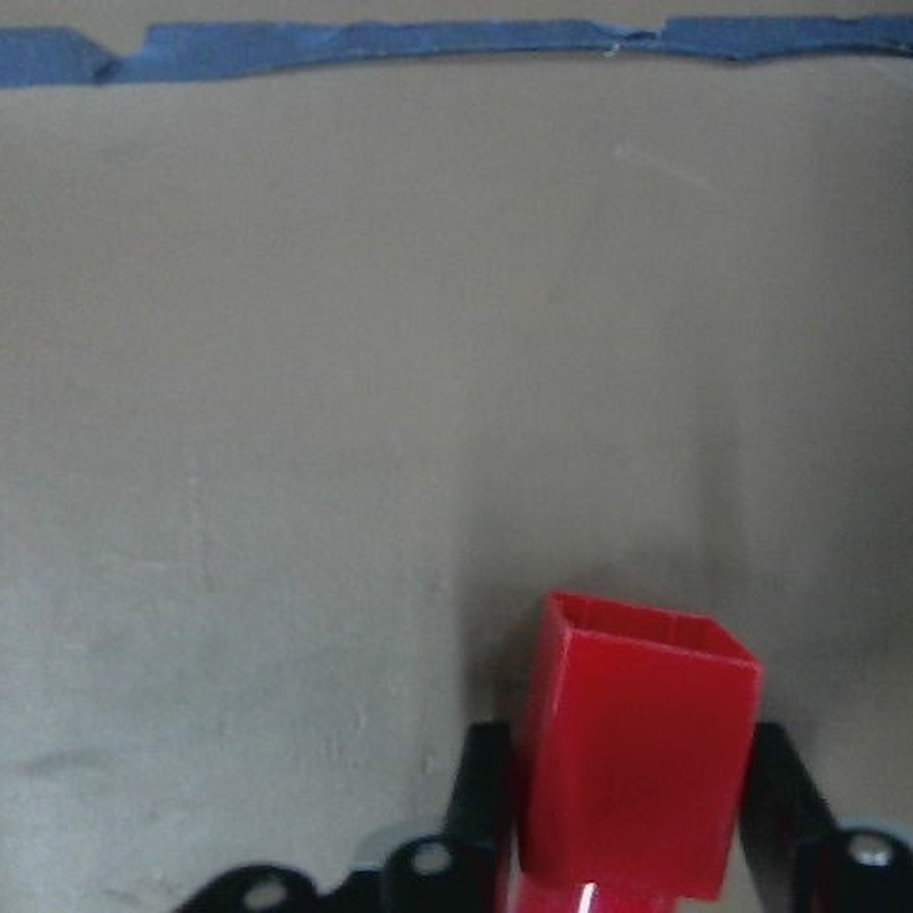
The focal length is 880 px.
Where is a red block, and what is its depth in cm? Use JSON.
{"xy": [641, 712], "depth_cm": 13.1}
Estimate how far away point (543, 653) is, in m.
0.14
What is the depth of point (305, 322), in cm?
15.5
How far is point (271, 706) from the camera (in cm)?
15.7
